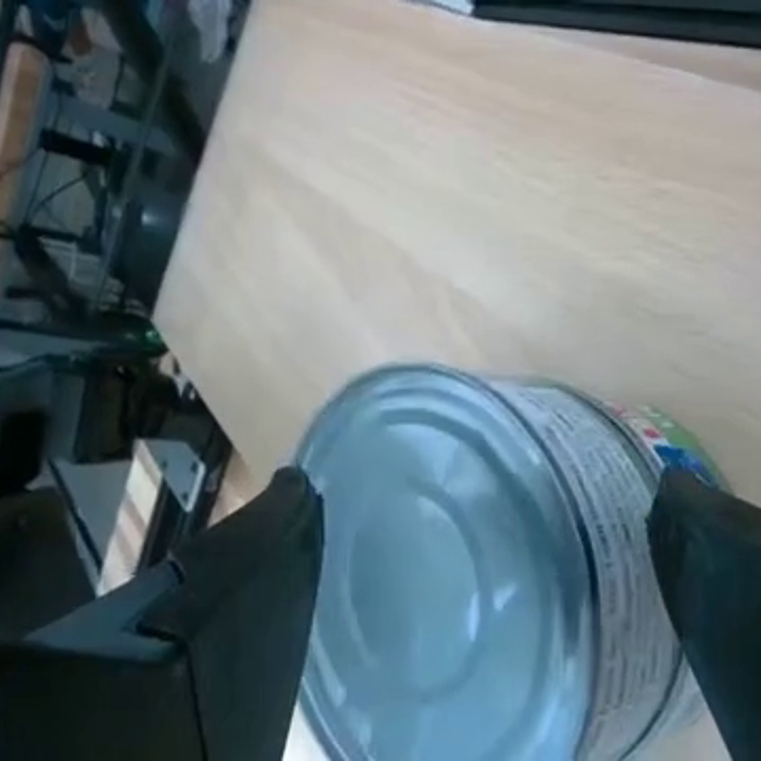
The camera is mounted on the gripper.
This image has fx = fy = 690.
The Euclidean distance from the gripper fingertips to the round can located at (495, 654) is 2.5 cm.
